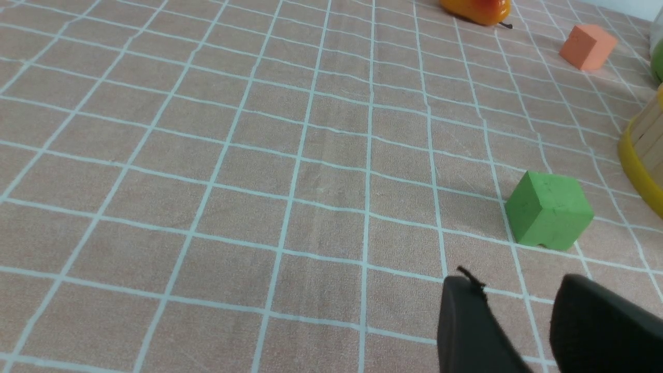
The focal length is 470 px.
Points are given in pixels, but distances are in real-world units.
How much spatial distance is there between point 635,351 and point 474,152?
0.285 meters

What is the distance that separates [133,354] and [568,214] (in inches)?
9.44

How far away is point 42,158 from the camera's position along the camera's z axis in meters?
0.261

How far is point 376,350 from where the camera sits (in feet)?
0.729

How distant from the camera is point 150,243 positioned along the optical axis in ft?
0.775

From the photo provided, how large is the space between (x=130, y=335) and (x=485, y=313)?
0.527ft

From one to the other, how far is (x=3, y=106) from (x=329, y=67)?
23.8 centimetres

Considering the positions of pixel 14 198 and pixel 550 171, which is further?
pixel 550 171

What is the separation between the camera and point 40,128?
27.8cm

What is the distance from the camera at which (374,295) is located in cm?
24.5

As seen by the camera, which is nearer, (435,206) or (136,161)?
(136,161)

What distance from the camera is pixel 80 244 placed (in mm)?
227

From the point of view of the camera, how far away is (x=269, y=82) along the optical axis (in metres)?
0.367

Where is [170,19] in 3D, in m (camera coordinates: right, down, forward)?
(-0.139, -0.147, 0.401)

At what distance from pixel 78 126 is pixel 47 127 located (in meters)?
0.016

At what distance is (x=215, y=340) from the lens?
0.207m

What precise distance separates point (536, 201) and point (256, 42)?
0.263m

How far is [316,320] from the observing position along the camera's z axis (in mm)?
226

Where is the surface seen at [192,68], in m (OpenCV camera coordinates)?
(-0.107, -0.095, 0.357)

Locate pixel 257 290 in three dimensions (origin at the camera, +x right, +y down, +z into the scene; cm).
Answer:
(-3.8, 4.8, 23.0)

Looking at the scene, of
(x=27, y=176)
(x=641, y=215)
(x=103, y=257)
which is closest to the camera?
(x=103, y=257)

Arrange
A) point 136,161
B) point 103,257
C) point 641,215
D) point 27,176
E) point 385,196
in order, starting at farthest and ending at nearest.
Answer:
point 641,215 > point 385,196 > point 136,161 > point 27,176 > point 103,257

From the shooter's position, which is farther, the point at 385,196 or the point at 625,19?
the point at 625,19
